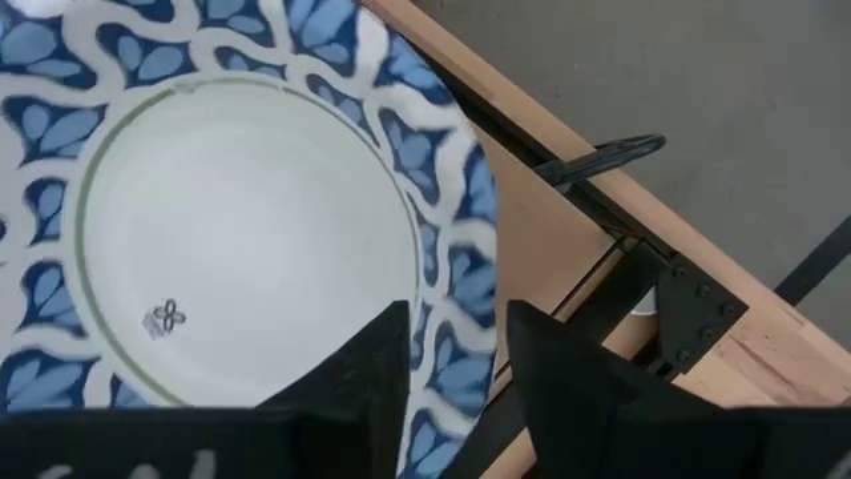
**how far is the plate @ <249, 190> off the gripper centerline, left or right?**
Left: 6.9 centimeters.

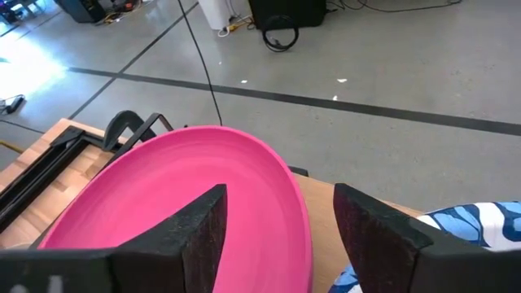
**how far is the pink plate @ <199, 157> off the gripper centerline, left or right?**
Left: 6.5 centimeters.

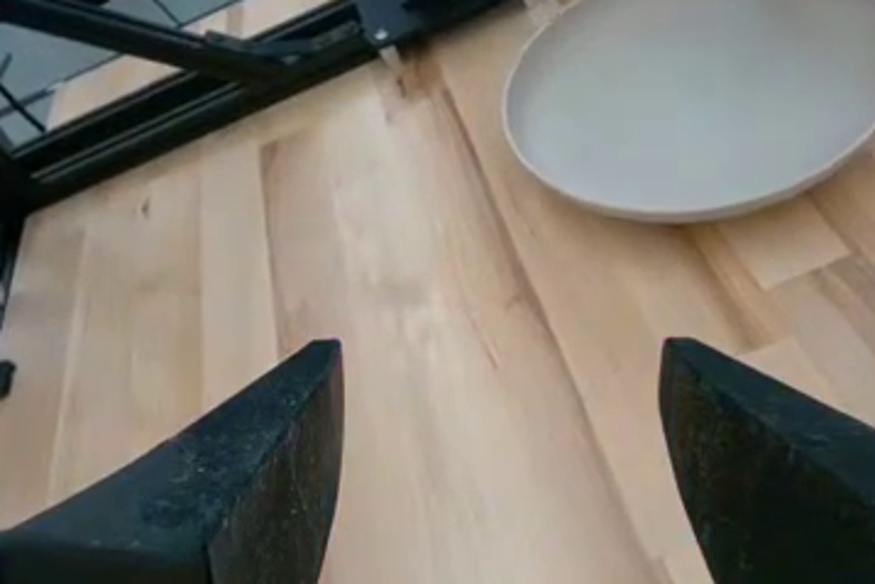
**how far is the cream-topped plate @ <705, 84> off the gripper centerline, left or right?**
Right: 13.9 centimeters.

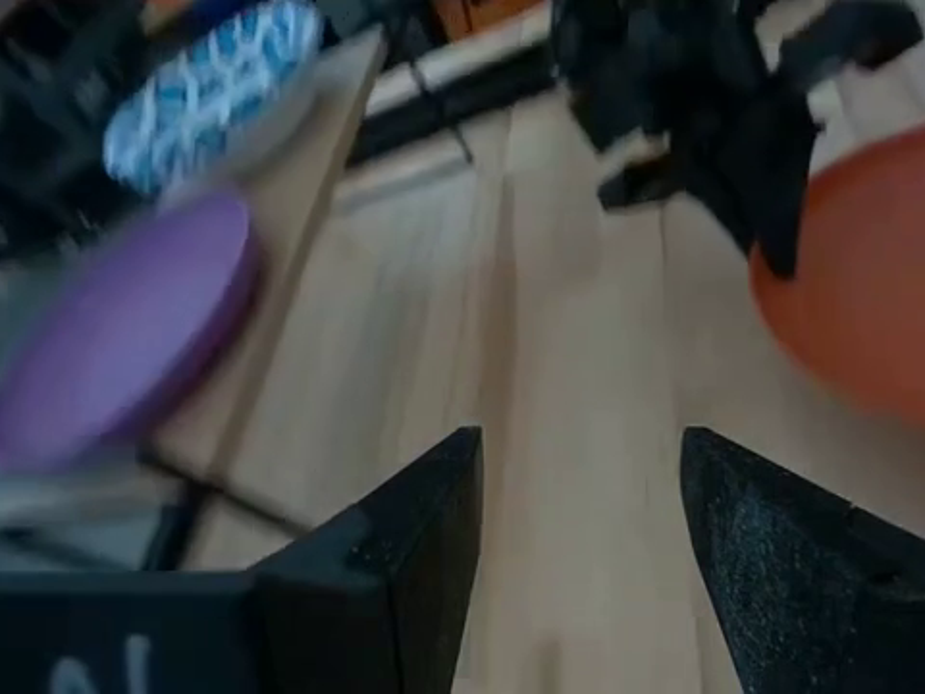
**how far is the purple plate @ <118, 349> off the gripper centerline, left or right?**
Left: 27.0 centimeters.

